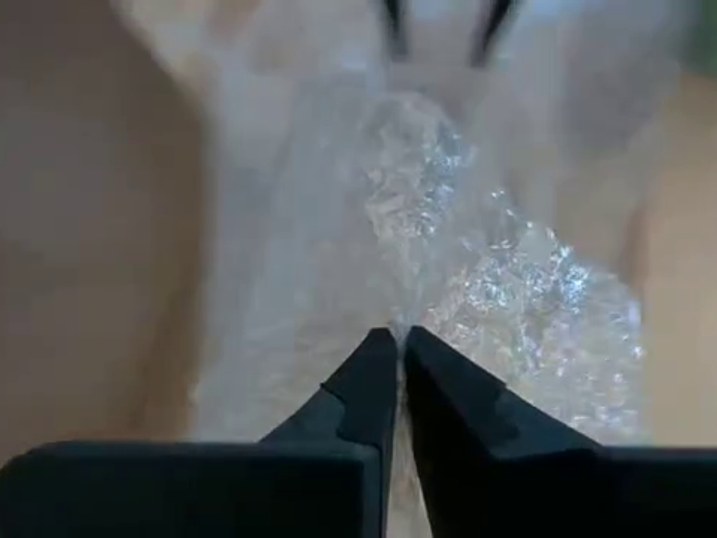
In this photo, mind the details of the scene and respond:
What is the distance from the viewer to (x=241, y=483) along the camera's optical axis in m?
0.035

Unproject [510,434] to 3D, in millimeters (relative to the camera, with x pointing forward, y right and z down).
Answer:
(62, 19, 21)

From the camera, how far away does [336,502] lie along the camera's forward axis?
0.116 ft

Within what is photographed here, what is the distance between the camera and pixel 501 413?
2.65 inches

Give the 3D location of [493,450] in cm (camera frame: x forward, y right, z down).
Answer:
(5.7, 1.6, 2.2)

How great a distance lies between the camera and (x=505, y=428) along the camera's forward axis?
63 mm

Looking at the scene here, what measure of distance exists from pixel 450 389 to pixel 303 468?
0.145 feet

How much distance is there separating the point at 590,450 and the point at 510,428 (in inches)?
1.11

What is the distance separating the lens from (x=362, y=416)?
0.219ft

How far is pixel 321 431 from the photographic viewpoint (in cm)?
6.3

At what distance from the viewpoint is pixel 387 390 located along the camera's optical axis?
76 mm

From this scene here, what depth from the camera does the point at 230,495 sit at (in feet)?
0.115

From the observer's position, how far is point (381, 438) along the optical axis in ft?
0.205

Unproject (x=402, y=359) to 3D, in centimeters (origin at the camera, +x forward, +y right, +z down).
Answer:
(9.2, 0.8, 1.7)

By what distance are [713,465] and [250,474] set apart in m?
0.033
